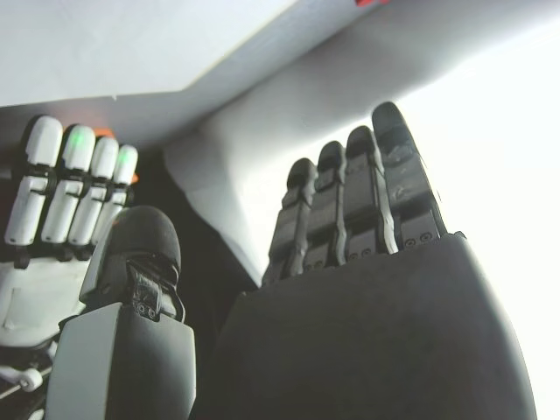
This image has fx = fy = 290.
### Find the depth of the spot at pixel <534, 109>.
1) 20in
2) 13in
2

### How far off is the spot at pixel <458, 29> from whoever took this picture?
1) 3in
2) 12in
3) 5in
2

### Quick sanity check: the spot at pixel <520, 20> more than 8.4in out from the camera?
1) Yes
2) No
1

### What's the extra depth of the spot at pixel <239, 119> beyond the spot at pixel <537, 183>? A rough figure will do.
3in

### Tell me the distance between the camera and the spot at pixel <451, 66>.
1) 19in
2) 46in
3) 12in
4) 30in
3

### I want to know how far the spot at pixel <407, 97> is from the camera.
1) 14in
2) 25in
1

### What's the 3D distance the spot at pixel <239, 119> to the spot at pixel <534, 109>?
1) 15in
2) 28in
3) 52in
1

